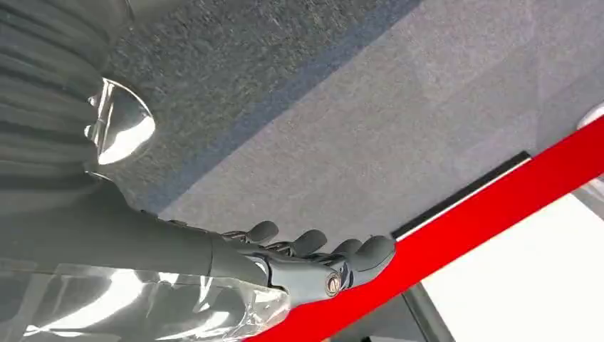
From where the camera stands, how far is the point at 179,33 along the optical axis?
0.851 meters

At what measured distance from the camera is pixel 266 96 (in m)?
1.062

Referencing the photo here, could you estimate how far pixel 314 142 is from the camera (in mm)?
1265

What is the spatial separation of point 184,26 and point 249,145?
45.5cm

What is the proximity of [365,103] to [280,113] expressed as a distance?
0.350 meters

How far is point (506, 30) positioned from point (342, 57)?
2.354 ft

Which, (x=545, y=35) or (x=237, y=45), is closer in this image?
(x=237, y=45)

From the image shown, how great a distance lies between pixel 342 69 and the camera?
3.600 feet

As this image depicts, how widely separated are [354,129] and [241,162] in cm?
48.8

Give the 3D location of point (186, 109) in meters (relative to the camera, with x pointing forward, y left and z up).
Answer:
(0.990, 0.372, 0.206)

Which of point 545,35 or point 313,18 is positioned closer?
point 313,18

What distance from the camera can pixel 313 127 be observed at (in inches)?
47.90

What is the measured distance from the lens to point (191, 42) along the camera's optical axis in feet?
2.873

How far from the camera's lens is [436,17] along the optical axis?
1083 mm

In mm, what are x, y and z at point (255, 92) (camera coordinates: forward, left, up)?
(1041, 160, 271)

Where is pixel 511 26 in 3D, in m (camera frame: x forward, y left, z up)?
(1.218, -0.832, 0.585)

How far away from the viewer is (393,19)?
1036mm

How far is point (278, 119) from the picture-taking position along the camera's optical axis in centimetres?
113.5

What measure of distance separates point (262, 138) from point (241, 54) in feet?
1.058

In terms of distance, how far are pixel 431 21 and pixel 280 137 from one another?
0.688 metres
